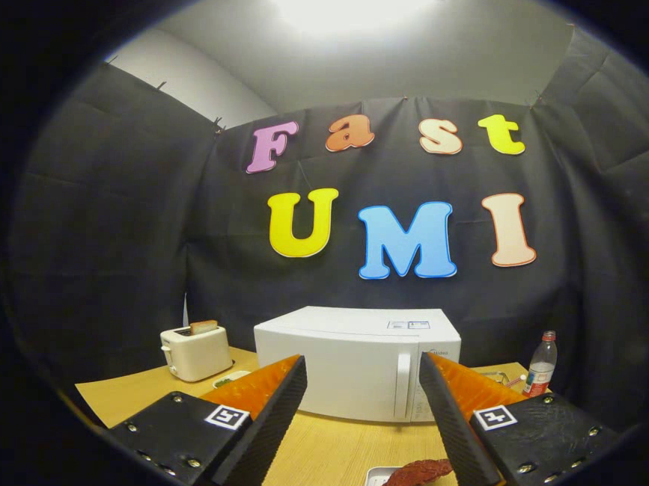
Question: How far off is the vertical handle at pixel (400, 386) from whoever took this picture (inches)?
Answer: 12.8 in

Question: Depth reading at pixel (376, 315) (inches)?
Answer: 21.8 in

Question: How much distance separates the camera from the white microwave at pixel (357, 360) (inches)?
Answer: 14.5 in

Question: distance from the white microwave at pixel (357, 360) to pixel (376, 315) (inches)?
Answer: 7.9 in

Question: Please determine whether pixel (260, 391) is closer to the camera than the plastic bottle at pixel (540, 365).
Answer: yes

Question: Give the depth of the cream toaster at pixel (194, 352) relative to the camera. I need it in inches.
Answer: 21.6 in

